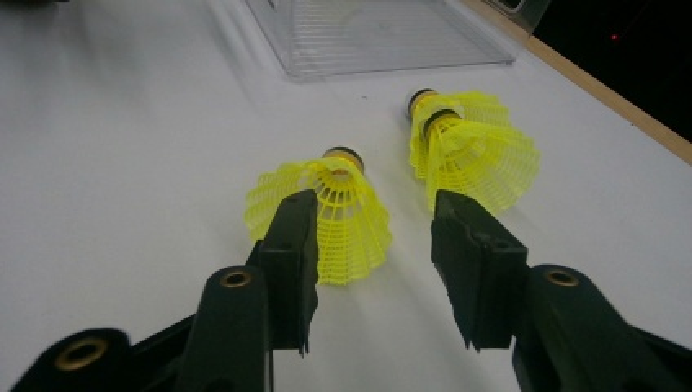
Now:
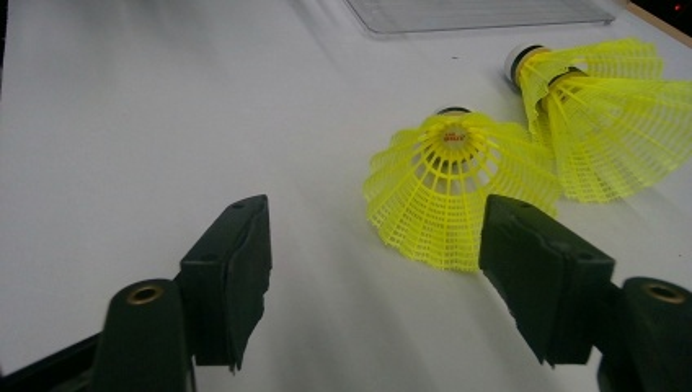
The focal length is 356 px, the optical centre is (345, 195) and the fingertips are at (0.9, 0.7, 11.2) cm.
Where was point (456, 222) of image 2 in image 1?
[334, 244]
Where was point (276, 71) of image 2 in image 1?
[199, 113]
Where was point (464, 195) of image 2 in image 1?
[344, 220]
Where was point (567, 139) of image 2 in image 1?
[439, 171]
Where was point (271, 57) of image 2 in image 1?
[196, 100]
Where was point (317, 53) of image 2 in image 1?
[238, 95]
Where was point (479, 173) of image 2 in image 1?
[356, 203]
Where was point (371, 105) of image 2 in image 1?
[280, 143]
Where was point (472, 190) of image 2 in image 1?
[350, 216]
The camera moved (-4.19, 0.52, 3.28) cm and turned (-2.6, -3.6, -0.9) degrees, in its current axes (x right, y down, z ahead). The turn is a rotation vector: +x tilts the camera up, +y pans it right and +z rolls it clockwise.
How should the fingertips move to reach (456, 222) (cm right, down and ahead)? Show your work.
In image 1: (334, 244)
Lens distortion: small
With the camera's turn undone = (334, 244) rotated by (2.6, 3.6, 0.9) degrees = (356, 228)
Disparity in x = 356 - 456 = -100 px
Pixels from centre = 356 - 345 = 11 px
Depth = (focal length * move right - pixels from centre * move ahead) / disparity = (356 * (-4.19) - 11 * 3.28) / (-100) = (-1491.64 - 36.08) / (-100) = -1527.72 / (-100) = 15.3 cm
Right of the camera = (x - centre x) * depth / focal length = (456 - 345) * 15.3 / 356 = 4.8 cm
Down from the camera = (y - centre y) * depth / focal length = (222 - 195) * 15.3 / 356 = 1.2 cm
Offset = (right, down, depth) - fingertips = (4.8, 1.2, 15.3) - (0.9, 0.7, 11.2) = (3.9, 0.5, 4.1) cm
Between the fingers? no
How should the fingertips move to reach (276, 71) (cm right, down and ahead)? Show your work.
In image 1: (199, 113)
Lens distortion: small
With the camera's turn undone = (199, 113) rotated by (2.6, 3.6, 0.9) degrees = (224, 96)
Disparity in x = 224 - 276 = -52 px
Pixels from centre = 224 - 345 = -121 px
Depth = (focal length * move right - pixels from centre * move ahead) / disparity = (356 * (-4.19) - (-121) * 3.28) / (-52) = (-1491.64 - (-396.88)) / (-52) = -1094.76 / (-52) = 21.1 cm
Right of the camera = (x - centre x) * depth / focal length = (276 - 345) * 21.1 / 356 = -4.1 cm
Down from the camera = (y - centre y) * depth / focal length = (71 - 195) * 21.1 / 356 = -7.3 cm
Offset = (right, down, depth) - fingertips = (-4.1, -7.3, 21.1) - (0.9, 0.7, 11.2) = (-5.0, -8.0, 9.9) cm
Between the fingers? no
